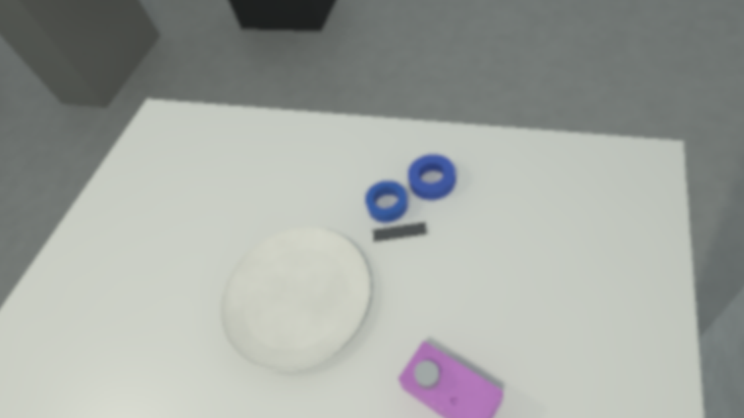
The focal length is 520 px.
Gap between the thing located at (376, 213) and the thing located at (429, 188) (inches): 0.4 inches
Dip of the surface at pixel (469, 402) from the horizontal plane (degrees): 1 degree
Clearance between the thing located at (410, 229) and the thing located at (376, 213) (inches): 0.3 inches
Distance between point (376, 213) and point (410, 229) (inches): 1.9 inches
